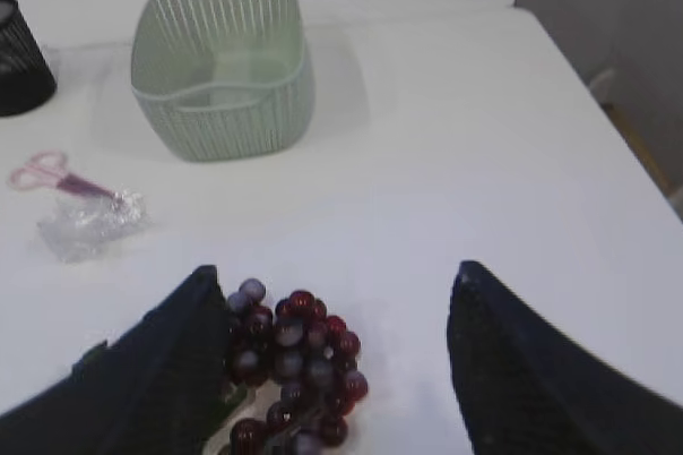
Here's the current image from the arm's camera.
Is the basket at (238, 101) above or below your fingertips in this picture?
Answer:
above
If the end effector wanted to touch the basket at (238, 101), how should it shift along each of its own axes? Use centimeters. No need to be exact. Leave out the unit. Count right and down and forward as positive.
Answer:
-7, 7, 34
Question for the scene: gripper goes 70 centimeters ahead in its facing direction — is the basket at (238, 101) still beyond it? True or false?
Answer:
false
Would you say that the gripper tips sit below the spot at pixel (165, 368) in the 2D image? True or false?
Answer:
false
